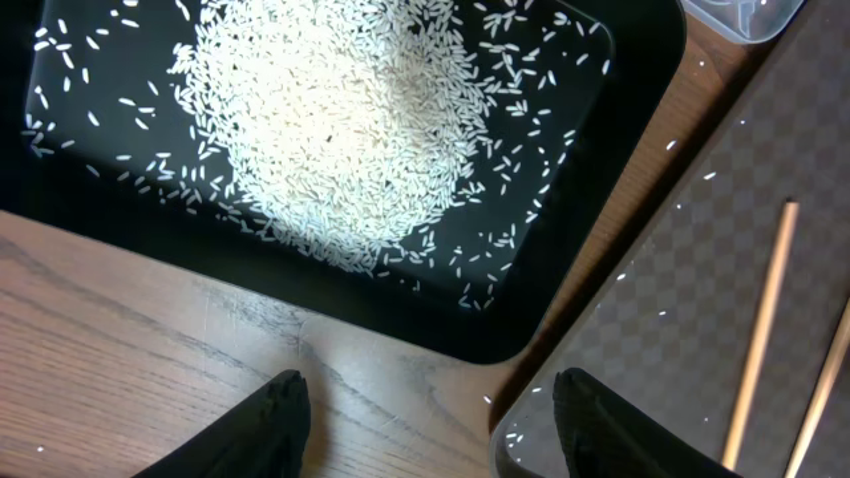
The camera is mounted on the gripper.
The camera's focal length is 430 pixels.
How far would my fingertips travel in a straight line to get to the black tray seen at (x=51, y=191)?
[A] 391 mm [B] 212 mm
[B] 212 mm
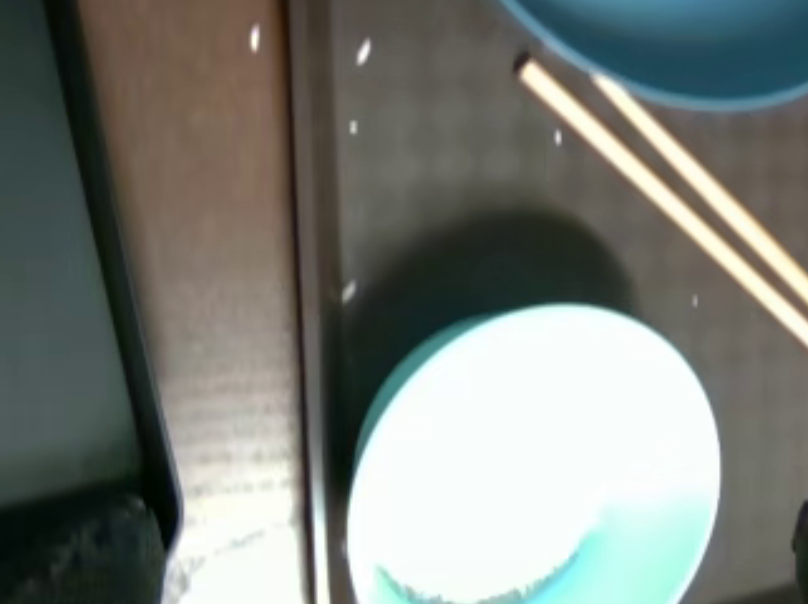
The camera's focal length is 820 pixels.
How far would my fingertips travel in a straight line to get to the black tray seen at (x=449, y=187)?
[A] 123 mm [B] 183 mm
[B] 183 mm
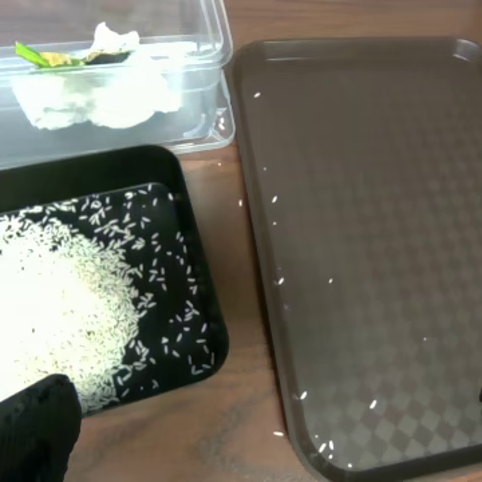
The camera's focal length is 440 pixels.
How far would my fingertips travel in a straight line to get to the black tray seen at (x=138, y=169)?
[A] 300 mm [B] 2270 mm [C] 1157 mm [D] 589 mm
[A] 300 mm
